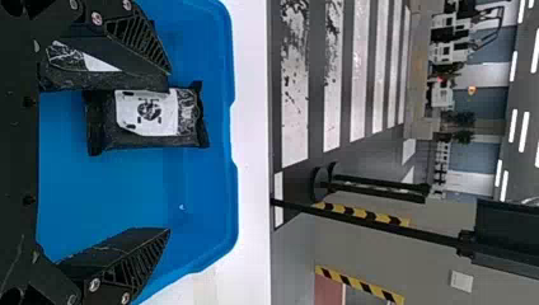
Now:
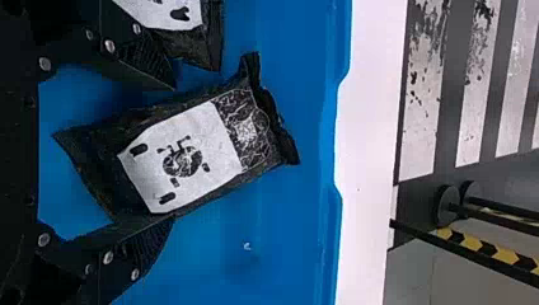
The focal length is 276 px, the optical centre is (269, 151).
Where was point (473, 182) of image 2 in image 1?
[337, 162]
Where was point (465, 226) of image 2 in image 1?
[334, 198]
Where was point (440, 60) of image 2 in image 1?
[305, 66]
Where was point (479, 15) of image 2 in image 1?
[329, 32]
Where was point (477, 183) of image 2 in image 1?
[340, 163]
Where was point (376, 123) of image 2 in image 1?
[254, 124]
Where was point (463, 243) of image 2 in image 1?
[333, 210]
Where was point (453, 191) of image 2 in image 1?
[323, 171]
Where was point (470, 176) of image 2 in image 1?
[335, 158]
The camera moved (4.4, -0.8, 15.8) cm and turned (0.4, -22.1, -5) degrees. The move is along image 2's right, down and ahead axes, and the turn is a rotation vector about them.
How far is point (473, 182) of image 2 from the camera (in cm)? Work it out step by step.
In image 1: (337, 162)
Lens distortion: small
Corrected for the turn = (337, 162) rotated by (-0.4, 22.1, 5) degrees = (467, 179)
Disparity in x = 467 - 473 = -6 px, too small to triangulate
Estimated depth ~ 224.9 cm
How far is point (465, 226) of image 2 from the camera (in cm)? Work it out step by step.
In image 1: (334, 198)
Lens distortion: small
Corrected for the turn = (334, 198) rotated by (-0.4, 22.1, 5) degrees = (459, 221)
Disparity in x = 459 - 465 = -6 px, too small to triangulate
Estimated depth ~ 210.2 cm
